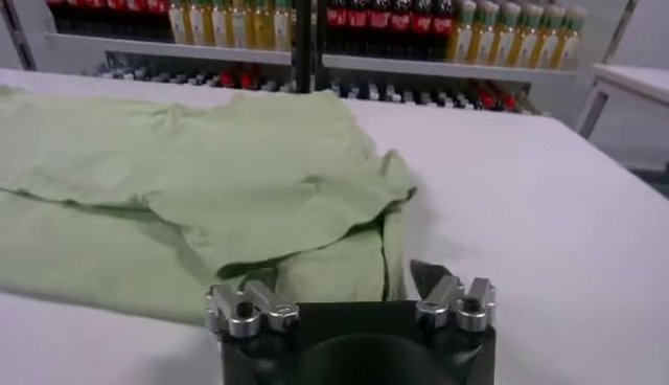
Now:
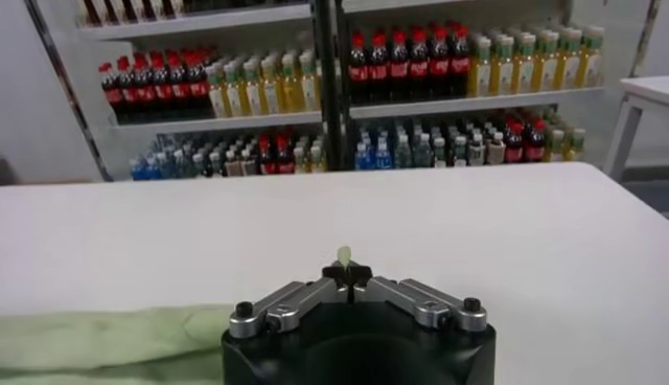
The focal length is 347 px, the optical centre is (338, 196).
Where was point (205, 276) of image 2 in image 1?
[113, 165]
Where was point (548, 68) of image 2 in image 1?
[527, 44]
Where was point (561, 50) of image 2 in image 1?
[543, 27]
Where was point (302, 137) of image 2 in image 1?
[269, 81]
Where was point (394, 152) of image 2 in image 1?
hidden
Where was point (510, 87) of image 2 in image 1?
[488, 57]
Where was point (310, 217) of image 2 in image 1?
[254, 127]
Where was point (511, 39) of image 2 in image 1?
[496, 6]
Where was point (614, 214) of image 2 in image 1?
[574, 162]
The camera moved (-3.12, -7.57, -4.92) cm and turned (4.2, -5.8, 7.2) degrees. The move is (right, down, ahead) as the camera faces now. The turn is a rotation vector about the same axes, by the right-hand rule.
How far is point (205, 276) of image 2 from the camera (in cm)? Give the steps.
Match in image 1: (113, 165)
Lens distortion: small
With the camera's turn undone = (113, 165) rotated by (-4.2, 5.8, -7.2) degrees = (160, 216)
Parallax in y = 216 - 276 = -60 px
Pixels from centre = 216 - 196 = 20 px
Depth = (focal length · move down - pixels from centre · move ahead) / parallax = (347 · (-7.57) - 20 · (-4.92)) / (-60) = (-2626.79 - (-98.4)) / (-60) = -2528.39 / (-60) = 42.1 cm
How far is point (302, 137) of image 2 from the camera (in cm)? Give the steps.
Match in image 1: (269, 81)
Lens distortion: small
With the camera's turn undone = (269, 81) rotated by (-4.2, 5.8, -7.2) degrees = (294, 117)
Parallax in y = 117 - 137 = -20 px
Pixels from centre = 117 - 196 = -79 px
Depth = (focal length · move down - pixels from centre · move ahead) / parallax = (347 · (-7.57) - (-79) · (-4.92)) / (-20) = (-2626.79 - 388.68) / (-20) = -3015.47 / (-20) = 150.8 cm
